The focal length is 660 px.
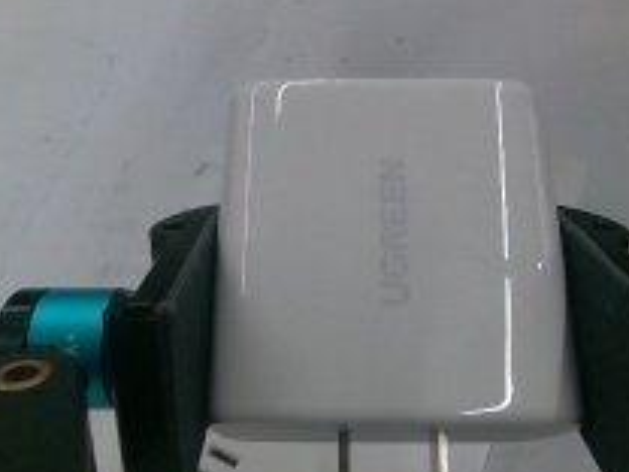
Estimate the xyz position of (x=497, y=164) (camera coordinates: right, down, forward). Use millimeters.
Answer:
(23, -9, 82)

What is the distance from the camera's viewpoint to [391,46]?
33.0 cm

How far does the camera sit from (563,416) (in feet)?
0.24

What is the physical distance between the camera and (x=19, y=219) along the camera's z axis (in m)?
0.24

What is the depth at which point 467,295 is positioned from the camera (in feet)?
0.25

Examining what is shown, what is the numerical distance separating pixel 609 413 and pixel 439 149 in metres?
0.04

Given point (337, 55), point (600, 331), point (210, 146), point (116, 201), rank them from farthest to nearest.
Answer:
point (337, 55) > point (210, 146) > point (116, 201) > point (600, 331)

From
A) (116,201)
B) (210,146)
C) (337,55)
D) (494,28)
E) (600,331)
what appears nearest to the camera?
(600,331)

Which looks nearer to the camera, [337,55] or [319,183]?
[319,183]

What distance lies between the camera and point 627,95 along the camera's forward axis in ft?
1.01

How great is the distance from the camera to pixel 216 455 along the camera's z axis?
0.508ft

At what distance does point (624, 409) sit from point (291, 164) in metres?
0.05

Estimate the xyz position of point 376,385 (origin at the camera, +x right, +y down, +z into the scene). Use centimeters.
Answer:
(0.7, 1.7, 7.3)

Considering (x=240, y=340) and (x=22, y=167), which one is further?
(x=22, y=167)

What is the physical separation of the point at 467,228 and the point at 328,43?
0.885ft

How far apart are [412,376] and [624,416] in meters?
0.02

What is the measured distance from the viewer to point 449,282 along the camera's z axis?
0.251 feet

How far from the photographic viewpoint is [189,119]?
0.29 metres

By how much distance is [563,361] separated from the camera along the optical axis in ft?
0.25

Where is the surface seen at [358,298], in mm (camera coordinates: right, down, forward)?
(5, 7, 76)

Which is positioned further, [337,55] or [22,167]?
[337,55]
